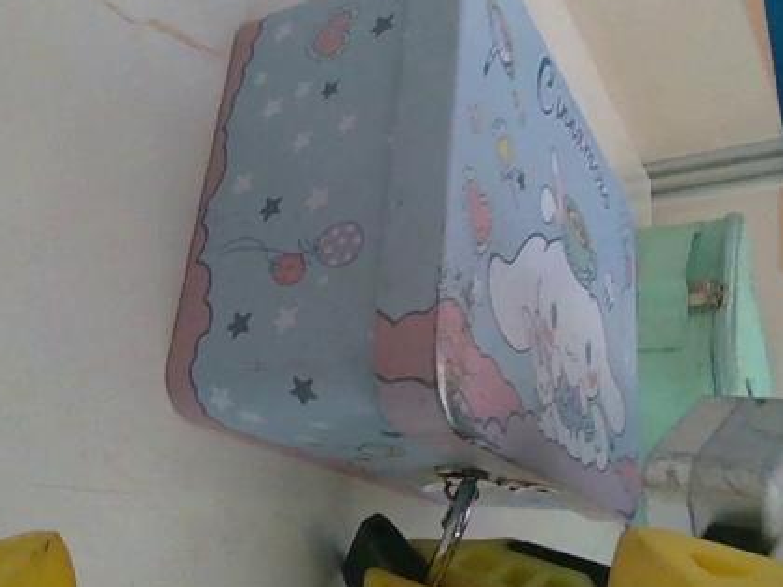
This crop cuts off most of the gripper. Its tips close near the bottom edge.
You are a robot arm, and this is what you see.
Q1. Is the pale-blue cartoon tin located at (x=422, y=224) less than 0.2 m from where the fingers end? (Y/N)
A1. Y

